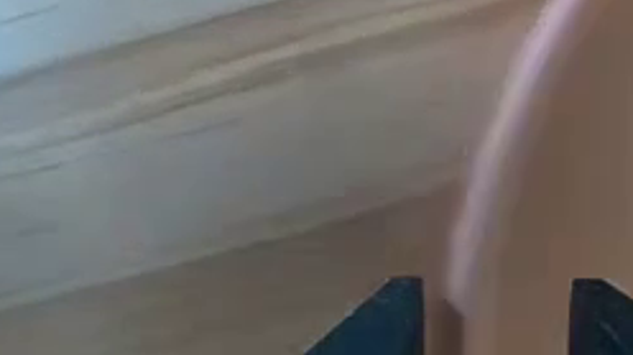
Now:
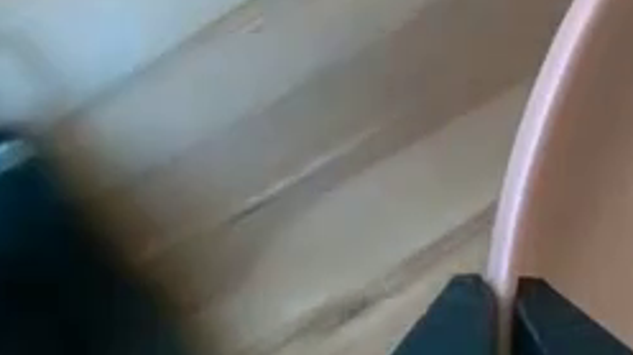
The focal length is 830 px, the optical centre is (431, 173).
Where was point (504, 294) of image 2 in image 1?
on the gripper
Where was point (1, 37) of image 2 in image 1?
out of view
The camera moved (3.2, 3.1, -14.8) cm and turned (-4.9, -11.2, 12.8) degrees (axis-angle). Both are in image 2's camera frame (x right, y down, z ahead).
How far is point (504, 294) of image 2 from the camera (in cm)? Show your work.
Same point in image 1: it moves with the camera, so can't triangulate
Depth: about 10.0 cm
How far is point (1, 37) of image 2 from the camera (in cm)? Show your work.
Same point in image 1: out of view, so can't triangulate
Depth: about 25.7 cm
